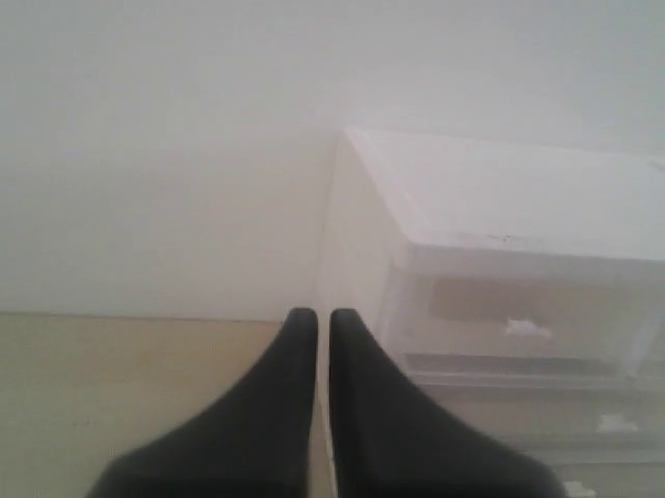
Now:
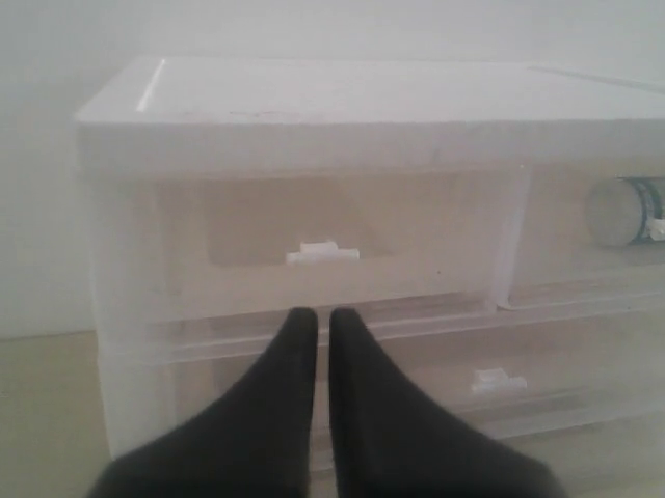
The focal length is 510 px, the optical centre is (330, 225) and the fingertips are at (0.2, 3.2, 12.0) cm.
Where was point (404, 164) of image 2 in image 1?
[594, 281]
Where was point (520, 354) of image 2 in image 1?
[635, 408]
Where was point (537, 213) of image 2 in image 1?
out of view
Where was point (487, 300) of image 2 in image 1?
[621, 371]
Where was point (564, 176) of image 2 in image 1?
out of view
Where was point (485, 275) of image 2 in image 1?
[623, 352]
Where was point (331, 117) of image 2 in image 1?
[551, 245]
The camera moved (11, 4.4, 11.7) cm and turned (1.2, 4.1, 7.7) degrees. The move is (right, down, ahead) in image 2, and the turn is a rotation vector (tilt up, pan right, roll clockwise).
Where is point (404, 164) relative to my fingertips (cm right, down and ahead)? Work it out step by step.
In image 1: (594, 281)
Lens distortion: small
Corrected for the turn = (594, 281) rotated by (-1.2, -4.1, -7.7) degrees = (555, 257)
Parallax in x = 555 − 404 = 151 px
Pixels from centre = 555 − 330 = 225 px
Depth = (focal length × move right − pixels from centre × move ahead) / parallax = (510 × 11 − 225 × 11.7) / 151 = (5610 − 2632.5) / 151 = 2977.5 / 151 = 19.7 cm
Right of the camera = (x − centre x) × depth / focal length = (404 − 330) × 19.7 / 510 = 2.9 cm
Down from the camera = (y − centre y) × depth / focal length = (164 − 225) × 19.7 / 510 = -2.4 cm
From the fingertips = (right, down, depth) − fingertips = (2.9, -2.4, 19.7) − (0.2, 3.2, 12.0) = (2.7, -5.6, 7.7) cm
Between the fingers? no
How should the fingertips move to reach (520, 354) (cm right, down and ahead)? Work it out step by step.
In image 1: (635, 408)
Lens distortion: small
Corrected for the turn = (635, 408) rotated by (-1.2, -4.1, -7.7) degrees = (611, 374)
Parallax in x = 611 − 520 = 91 px
Pixels from centre = 611 − 330 = 281 px
Depth = (focal length × move right − pixels from centre × move ahead) / parallax = (510 × 11 − 281 × 11.7) / 91 = (5610 − 3287.7) / 91 = 2322.3 / 91 = 25.5 cm
Right of the camera = (x − centre x) × depth / focal length = (520 − 330) × 25.5 / 510 = 9.5 cm
Down from the camera = (y − centre y) × depth / focal length = (354 − 225) × 25.5 / 510 = 6.5 cm
From the fingertips = (right, down, depth) − fingertips = (9.5, 6.5, 25.5) − (0.2, 3.2, 12.0) = (9.3, 3.3, 13.5) cm
Between the fingers? no
